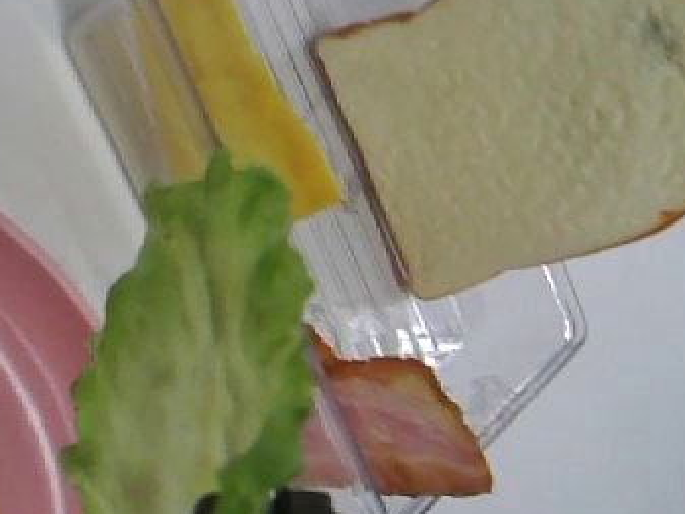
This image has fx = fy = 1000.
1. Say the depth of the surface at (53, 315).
25.3 centimeters
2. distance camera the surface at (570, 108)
33.1 centimeters
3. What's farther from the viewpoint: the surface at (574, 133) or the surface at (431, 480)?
the surface at (574, 133)
